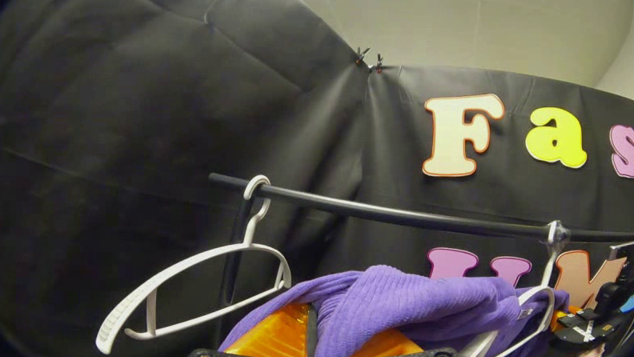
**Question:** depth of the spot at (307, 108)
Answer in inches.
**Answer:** 27.4 inches

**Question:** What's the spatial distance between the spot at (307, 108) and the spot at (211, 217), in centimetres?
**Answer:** 42.3 centimetres

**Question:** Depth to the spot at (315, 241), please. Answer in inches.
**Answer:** 28.8 inches

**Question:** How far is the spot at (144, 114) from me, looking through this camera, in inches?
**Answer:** 13.9 inches

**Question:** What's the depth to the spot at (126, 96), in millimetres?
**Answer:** 321 millimetres

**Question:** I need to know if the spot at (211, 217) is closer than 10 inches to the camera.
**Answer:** No

